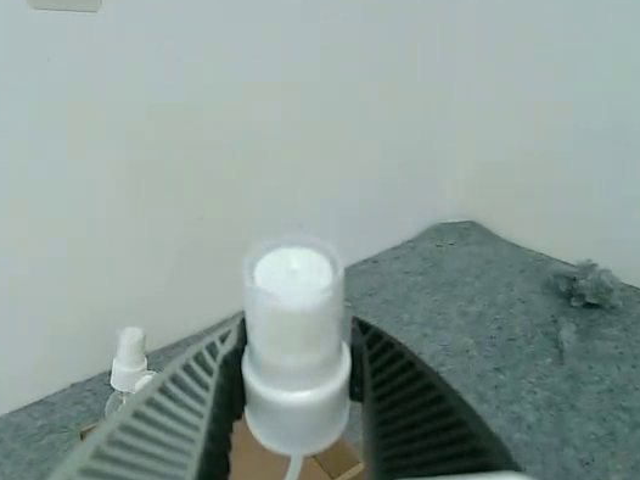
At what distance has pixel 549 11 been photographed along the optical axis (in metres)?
0.70

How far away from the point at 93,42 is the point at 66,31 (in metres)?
0.02

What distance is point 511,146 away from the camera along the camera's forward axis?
79.7 centimetres

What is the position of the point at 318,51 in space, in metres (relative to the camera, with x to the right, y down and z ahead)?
(-0.002, -0.212, 0.621)

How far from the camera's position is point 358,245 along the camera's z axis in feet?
2.53

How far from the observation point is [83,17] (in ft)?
1.48

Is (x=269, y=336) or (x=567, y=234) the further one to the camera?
(x=567, y=234)

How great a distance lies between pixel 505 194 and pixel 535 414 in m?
0.41

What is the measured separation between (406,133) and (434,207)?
0.15 m

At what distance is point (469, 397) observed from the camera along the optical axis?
20.46 inches

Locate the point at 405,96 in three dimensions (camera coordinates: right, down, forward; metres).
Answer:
(0.116, -0.193, 0.740)

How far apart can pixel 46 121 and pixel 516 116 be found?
1.972 ft

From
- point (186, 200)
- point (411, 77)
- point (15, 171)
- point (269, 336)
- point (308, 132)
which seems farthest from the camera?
point (411, 77)

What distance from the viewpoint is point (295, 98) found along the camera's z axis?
2.031 feet

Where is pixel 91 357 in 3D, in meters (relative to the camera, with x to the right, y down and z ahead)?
(-0.229, 0.118, 0.553)

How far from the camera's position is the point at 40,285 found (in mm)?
497

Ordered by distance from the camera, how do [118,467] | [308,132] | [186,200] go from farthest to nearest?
[308,132], [186,200], [118,467]

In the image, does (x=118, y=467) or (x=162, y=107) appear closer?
(x=118, y=467)

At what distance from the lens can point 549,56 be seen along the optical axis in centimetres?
71.5

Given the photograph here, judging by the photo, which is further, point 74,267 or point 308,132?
point 308,132

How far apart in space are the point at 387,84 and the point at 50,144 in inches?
16.41

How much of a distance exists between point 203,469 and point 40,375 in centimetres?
51.4

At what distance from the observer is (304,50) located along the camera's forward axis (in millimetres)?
608
